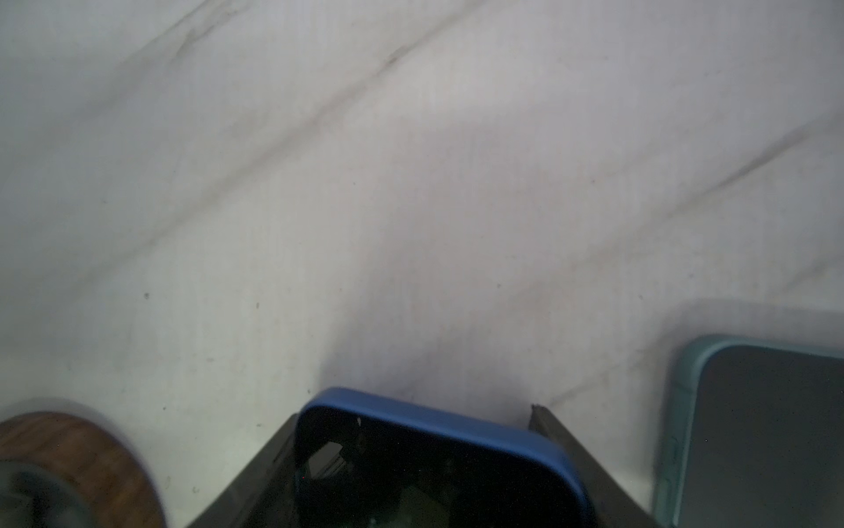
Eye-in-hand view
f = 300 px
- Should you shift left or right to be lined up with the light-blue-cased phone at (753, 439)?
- right
